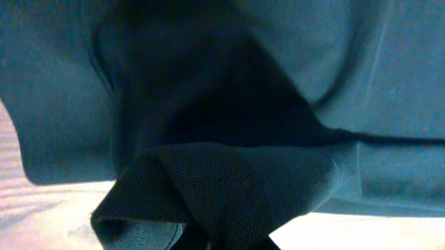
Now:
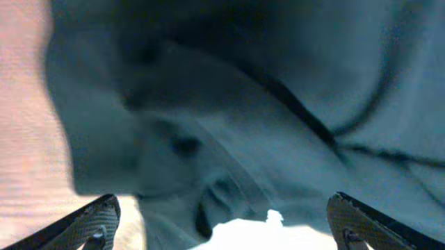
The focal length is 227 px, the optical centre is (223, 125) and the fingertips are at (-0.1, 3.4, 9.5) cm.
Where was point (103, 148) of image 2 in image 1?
[57, 130]
